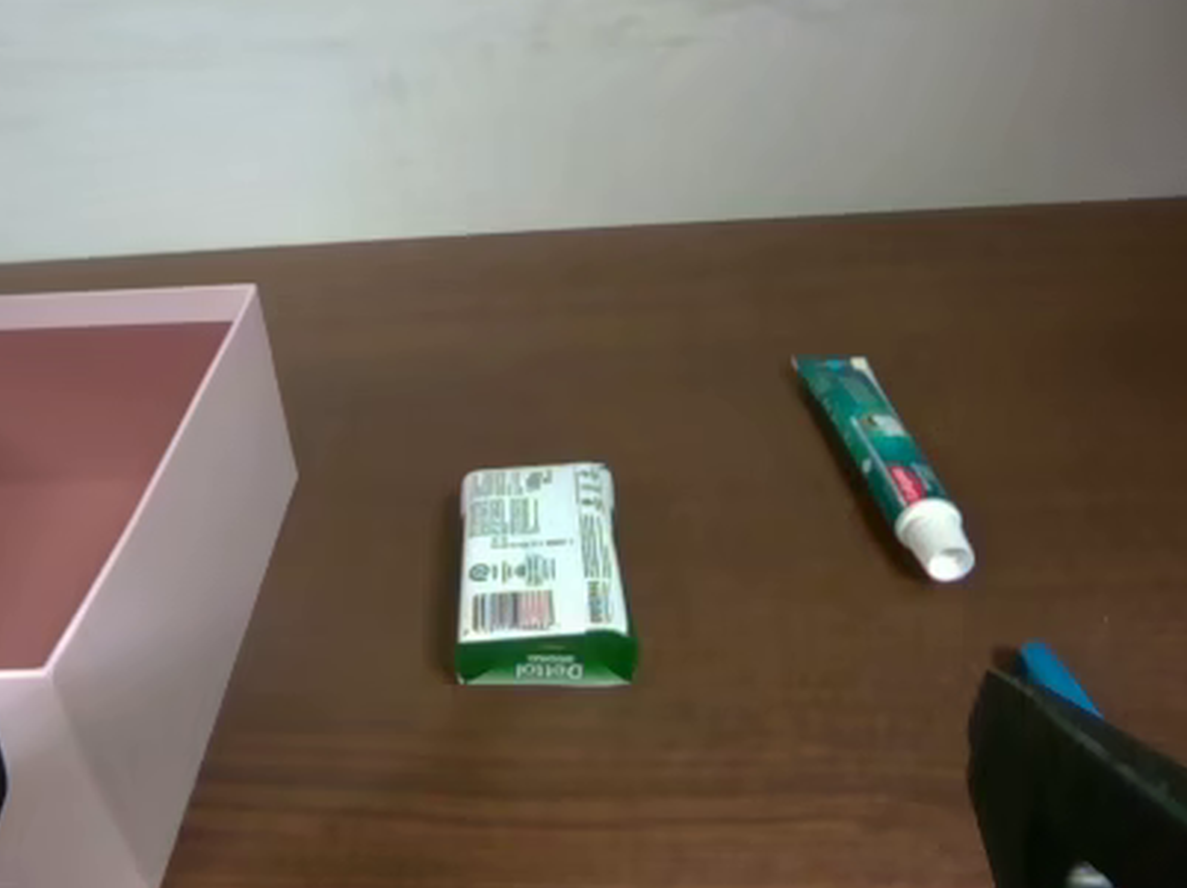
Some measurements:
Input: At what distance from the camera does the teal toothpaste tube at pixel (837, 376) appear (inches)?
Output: 16.5 inches
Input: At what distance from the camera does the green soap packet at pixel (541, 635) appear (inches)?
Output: 11.4 inches
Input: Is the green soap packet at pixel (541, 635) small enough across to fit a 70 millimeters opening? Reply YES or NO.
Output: YES
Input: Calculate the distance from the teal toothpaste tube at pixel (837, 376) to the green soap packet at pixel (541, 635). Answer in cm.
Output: 20.7 centimeters
